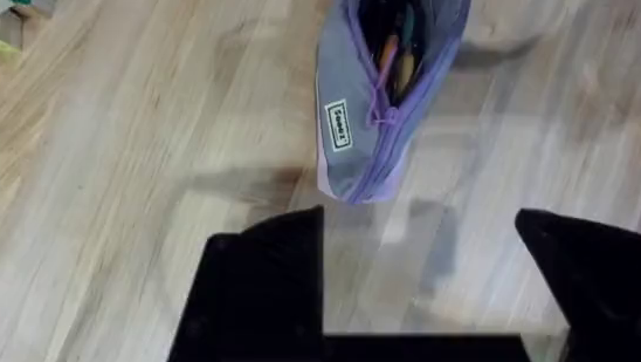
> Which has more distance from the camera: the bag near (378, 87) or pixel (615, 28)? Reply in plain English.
Between pixel (615, 28) and the bag near (378, 87), the greater distance from the camera belongs to pixel (615, 28).
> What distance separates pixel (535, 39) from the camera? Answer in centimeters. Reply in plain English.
The z-distance from the camera to pixel (535, 39) is 41.2 centimeters.
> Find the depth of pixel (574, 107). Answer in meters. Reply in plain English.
The distance between the lens and pixel (574, 107) is 0.410 meters.
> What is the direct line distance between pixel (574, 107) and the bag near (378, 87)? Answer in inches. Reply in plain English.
The estimated distance from the bag near (378, 87) to pixel (574, 107) is 8.9 inches.
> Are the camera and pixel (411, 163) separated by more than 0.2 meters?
Yes
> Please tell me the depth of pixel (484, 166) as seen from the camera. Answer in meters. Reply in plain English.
The camera sees pixel (484, 166) at a depth of 0.402 meters.
